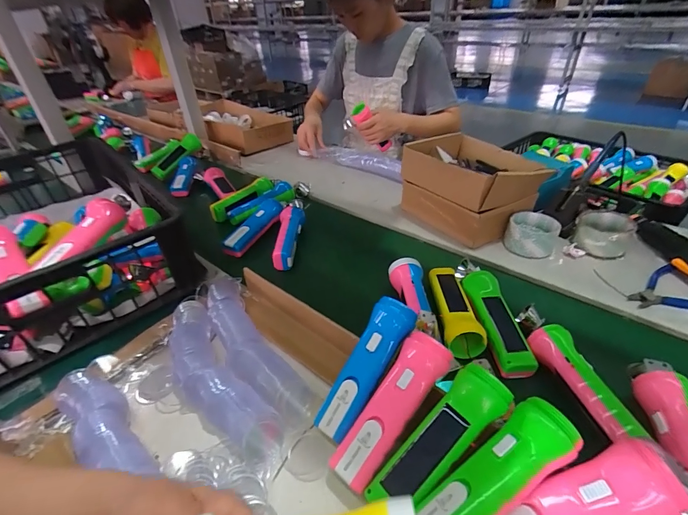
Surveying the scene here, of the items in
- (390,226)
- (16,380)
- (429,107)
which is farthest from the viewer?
(429,107)

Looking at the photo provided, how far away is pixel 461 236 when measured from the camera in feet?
2.201

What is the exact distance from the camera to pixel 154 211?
646mm

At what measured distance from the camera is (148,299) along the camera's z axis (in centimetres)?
55.5

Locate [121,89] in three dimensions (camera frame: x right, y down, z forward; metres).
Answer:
(-1.340, -1.017, 2.112)

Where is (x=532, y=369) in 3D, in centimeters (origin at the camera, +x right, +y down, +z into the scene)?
(22.7, 13.6, 42.2)

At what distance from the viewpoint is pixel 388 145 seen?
1.107m

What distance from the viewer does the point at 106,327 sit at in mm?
524

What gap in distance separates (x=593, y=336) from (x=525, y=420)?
0.984ft

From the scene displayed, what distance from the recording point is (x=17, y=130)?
1.579 meters

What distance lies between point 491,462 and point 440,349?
0.106 meters

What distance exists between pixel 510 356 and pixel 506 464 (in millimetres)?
167

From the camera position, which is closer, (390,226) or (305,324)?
(305,324)

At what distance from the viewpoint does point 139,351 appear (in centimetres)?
47.1

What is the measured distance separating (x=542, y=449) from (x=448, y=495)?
85 mm

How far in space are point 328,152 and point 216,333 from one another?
0.723 metres

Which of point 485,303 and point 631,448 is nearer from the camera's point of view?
point 631,448

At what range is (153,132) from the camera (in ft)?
4.266

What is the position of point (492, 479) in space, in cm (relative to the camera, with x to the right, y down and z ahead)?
(11.9, 17.9, 28.1)

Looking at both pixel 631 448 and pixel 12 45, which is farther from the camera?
pixel 12 45

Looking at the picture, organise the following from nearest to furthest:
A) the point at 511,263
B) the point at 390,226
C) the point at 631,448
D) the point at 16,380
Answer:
the point at 631,448 → the point at 16,380 → the point at 511,263 → the point at 390,226

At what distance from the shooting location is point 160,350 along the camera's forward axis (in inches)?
18.67

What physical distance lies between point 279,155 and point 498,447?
1.023 metres
